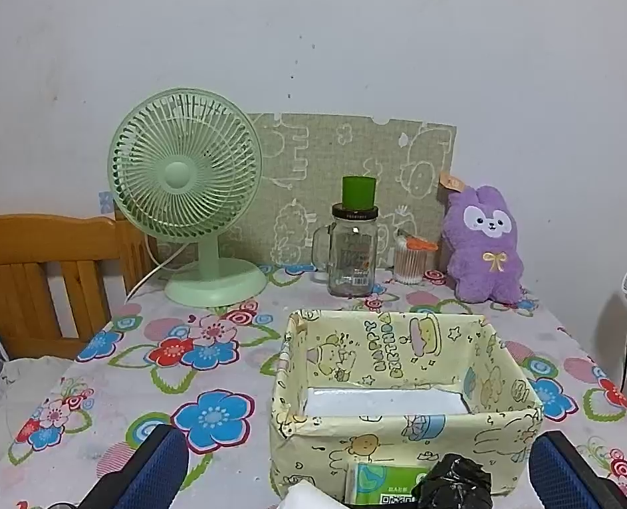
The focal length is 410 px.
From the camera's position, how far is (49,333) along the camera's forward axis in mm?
817

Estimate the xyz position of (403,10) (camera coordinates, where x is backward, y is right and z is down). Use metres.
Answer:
(-0.621, 0.143, -0.438)

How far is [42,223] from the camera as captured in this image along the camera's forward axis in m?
0.725

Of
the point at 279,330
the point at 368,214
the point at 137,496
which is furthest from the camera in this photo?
the point at 368,214

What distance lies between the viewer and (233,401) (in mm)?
401

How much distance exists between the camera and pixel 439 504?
0.201 m

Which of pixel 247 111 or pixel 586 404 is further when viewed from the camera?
pixel 247 111

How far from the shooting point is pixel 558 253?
2.462 ft

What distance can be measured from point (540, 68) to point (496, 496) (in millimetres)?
726

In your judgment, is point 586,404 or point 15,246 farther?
point 15,246

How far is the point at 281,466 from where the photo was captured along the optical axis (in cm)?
25.4

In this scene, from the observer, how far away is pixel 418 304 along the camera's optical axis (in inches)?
24.42

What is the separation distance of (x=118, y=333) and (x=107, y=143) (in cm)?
39.1

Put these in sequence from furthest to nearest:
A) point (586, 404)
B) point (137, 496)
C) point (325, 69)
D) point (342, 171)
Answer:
point (342, 171)
point (325, 69)
point (586, 404)
point (137, 496)

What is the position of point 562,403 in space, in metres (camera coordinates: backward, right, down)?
(-0.379, 0.280, 0.162)

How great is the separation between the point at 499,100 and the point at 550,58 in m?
0.148

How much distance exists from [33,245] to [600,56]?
4.064ft

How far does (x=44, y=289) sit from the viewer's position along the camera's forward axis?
0.787 m

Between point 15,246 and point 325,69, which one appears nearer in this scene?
point 325,69

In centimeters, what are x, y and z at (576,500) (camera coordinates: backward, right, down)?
(-6.3, 5.6, 5.2)

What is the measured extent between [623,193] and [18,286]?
4.498 ft

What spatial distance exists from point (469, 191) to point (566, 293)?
348 millimetres

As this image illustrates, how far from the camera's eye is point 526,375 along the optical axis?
1.429 ft
